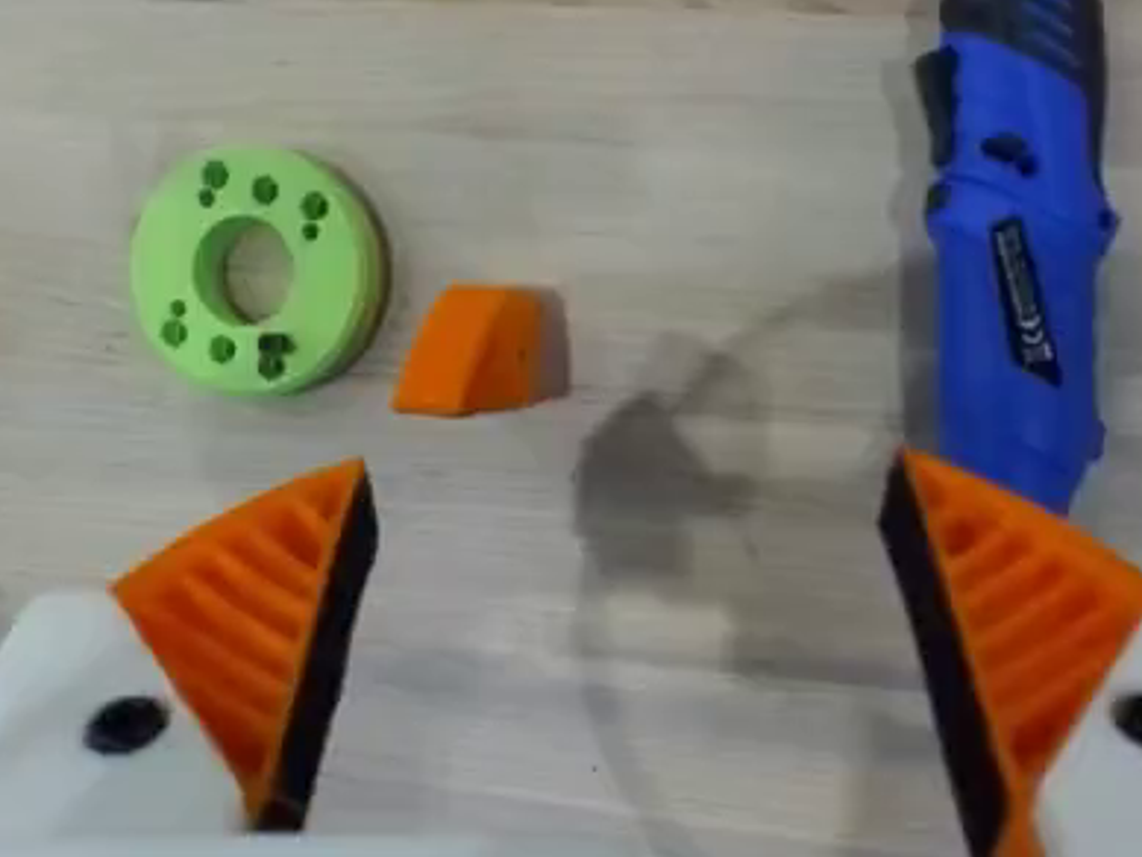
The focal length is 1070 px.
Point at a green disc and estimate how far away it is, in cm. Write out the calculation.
Position in the image: (236, 189)
Edge pixels: (133, 270), (383, 270)
Span in the image = 383 - 133 = 250 px
True span ≈ 8.9 cm
Distance = focal length * true span / span in the image = 1070 * 8.9 / 250 = 38.1 cm
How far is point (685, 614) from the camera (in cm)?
37.4
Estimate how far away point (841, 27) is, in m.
0.35
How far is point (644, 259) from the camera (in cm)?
36.8
